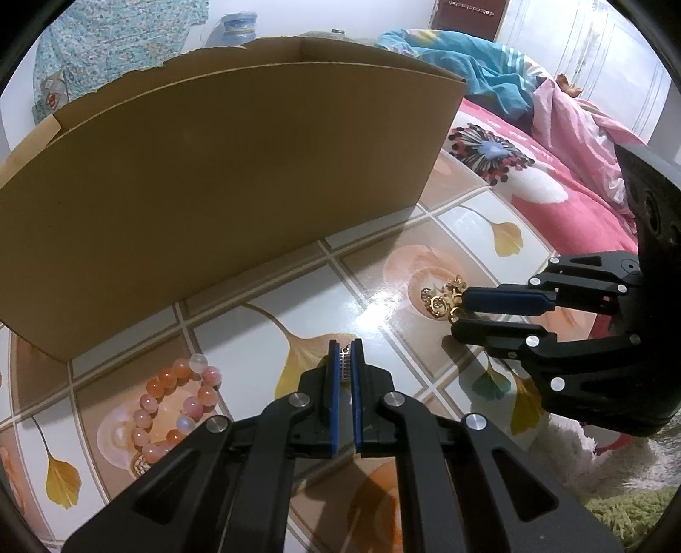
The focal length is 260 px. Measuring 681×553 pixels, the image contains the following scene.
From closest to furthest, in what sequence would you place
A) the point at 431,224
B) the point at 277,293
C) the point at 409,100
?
the point at 409,100
the point at 277,293
the point at 431,224

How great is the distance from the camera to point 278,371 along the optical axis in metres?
0.12

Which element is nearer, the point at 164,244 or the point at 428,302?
the point at 164,244

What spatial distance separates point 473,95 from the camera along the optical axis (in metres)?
0.43

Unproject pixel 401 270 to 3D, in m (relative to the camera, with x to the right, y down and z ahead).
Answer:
(0.038, -0.010, 0.164)

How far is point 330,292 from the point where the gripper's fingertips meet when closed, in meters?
0.04

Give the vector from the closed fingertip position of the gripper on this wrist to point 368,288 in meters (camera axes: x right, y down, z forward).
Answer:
(0.016, -0.034, 0.023)

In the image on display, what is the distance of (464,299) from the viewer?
5.82 inches

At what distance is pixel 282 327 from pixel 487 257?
0.530 ft

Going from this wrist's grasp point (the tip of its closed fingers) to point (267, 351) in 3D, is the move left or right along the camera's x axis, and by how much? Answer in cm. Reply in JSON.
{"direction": "left", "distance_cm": 3.6}

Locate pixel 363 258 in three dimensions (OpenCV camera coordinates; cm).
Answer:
(1.4, -1.8, 16.5)

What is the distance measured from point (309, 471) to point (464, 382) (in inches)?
3.69

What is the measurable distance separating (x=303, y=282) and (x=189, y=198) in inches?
3.16

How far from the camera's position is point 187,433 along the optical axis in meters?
0.09

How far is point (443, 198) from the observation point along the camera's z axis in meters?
0.21

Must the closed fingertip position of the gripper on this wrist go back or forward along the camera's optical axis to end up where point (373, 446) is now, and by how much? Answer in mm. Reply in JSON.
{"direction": "back", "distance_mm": 65}

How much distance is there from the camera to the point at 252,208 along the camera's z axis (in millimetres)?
111

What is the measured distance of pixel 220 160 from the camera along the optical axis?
81 mm

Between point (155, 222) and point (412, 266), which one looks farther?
point (412, 266)

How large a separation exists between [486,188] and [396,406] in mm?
249

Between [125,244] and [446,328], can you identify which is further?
[446,328]

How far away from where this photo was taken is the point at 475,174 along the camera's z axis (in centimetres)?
24.2

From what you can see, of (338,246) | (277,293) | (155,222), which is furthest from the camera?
(338,246)

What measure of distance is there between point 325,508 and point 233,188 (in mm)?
144

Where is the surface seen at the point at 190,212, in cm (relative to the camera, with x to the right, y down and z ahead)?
(-6.1, -3.0, 9.1)

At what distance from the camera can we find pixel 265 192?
0.11m

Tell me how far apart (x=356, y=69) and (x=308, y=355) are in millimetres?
130
